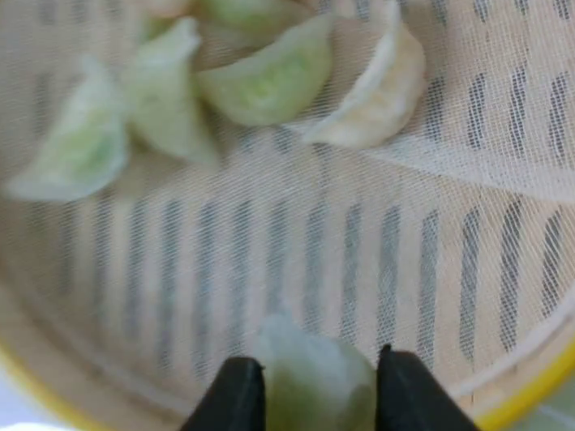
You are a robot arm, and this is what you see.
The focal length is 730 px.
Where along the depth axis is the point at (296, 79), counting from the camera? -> 10.2 inches
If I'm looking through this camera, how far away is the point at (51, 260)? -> 11.1 inches
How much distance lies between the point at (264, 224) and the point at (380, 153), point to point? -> 2.0 inches
